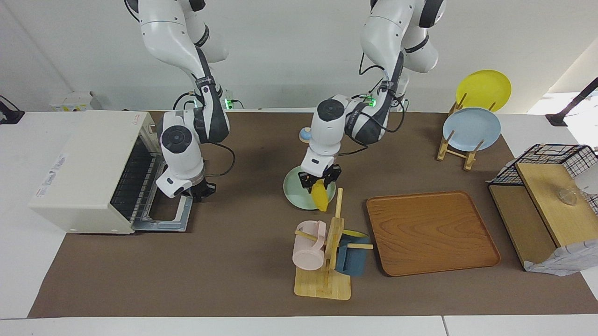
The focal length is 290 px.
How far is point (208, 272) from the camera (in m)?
0.848
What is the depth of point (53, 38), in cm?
155.7
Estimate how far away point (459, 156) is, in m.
1.110
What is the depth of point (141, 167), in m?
1.033
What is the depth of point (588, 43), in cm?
173.2
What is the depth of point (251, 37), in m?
1.608
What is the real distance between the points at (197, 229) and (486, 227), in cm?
93.9
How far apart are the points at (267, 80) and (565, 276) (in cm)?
166.2
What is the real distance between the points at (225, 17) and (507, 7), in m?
1.500
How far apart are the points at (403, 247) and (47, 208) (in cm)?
100.1
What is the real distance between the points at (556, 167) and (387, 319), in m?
0.714
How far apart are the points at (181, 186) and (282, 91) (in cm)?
131.0
